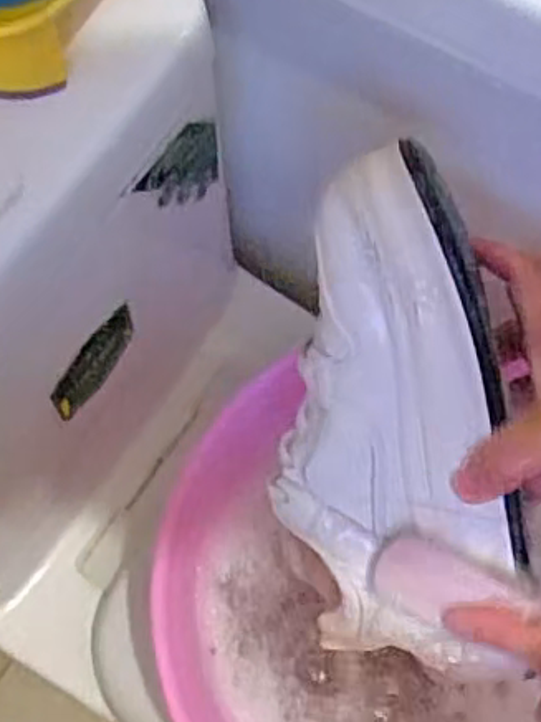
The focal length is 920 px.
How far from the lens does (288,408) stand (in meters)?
0.566

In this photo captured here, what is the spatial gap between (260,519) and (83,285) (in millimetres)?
231

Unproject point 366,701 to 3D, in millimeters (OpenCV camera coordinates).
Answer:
(56, 200, 548)

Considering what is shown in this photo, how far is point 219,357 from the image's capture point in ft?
2.491

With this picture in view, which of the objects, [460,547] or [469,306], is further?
[460,547]

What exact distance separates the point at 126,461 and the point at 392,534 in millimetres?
330

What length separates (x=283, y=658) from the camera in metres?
0.554

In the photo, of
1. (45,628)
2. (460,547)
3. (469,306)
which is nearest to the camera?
(469,306)

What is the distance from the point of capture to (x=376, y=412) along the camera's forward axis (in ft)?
1.341

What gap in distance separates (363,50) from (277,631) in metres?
0.344

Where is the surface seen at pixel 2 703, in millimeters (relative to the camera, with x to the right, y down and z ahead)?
(-300, 383, 1032)

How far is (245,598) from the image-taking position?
563mm

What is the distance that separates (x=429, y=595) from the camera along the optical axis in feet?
1.367

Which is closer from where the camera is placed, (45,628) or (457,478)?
(457,478)

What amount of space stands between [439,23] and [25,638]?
1.621 feet

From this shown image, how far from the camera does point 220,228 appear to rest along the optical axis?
0.724 meters

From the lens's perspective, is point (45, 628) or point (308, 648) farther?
point (45, 628)

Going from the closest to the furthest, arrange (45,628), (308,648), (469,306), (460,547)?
(469,306) → (460,547) → (308,648) → (45,628)

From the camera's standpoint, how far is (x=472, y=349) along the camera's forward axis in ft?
1.251

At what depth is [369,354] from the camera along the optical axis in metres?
0.397

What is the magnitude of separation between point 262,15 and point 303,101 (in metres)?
0.066

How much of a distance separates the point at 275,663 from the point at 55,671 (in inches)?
7.77

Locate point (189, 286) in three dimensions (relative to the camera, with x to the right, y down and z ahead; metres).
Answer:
(-0.066, -0.061, 0.750)
